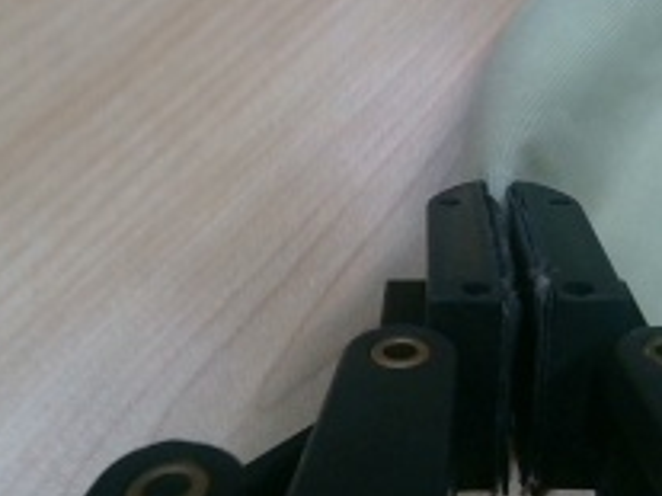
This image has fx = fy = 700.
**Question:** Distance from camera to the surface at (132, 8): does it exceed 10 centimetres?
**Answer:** yes

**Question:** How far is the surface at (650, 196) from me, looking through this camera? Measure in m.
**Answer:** 0.119 metres

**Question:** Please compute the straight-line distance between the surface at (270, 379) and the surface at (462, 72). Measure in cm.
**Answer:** 7.8 centimetres

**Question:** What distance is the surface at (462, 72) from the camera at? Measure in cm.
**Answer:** 15.1 centimetres

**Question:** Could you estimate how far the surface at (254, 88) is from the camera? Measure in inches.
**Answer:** 6.1 inches

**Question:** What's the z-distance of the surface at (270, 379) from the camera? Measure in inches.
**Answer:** 5.0 inches

